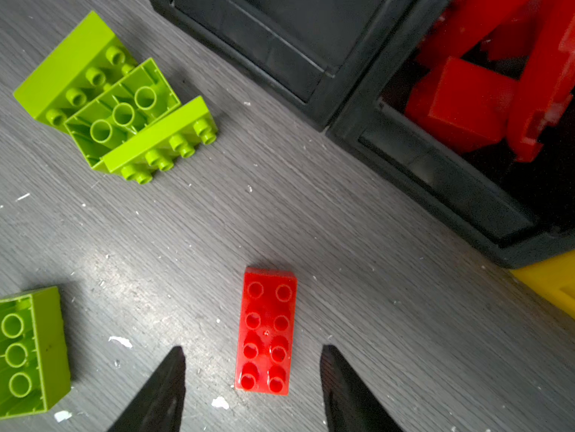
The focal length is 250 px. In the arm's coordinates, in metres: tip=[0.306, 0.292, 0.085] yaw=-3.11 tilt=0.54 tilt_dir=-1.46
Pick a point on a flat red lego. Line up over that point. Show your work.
Flat red lego: at (266, 330)
Where the gripper would land: (265, 315)
Error right in the picture ~ 0.001 m
Error up in the picture ~ -0.008 m
Picture right, in the arm's axes = (cos(yaw), sin(yaw)) = (cos(-3.11), sin(-3.11)) = (-1.000, -0.032)
Picture up, in the arm's axes = (-sin(yaw), cos(yaw)) = (0.032, -1.000)
Move = error right * picture right + error up * picture up = 0.001 * (-1.000, -0.032) + (-0.008) * (0.032, -1.000) = (-0.001, 0.008) m
New position = tip + move = (0.306, 0.292) + (-0.001, 0.008) = (0.305, 0.300) m
Length of the move = sqrt((-0.001)**2 + 0.008**2) = 0.008 m
Lined up already (within 0.02 m)? 0.008 < 0.02, so yes
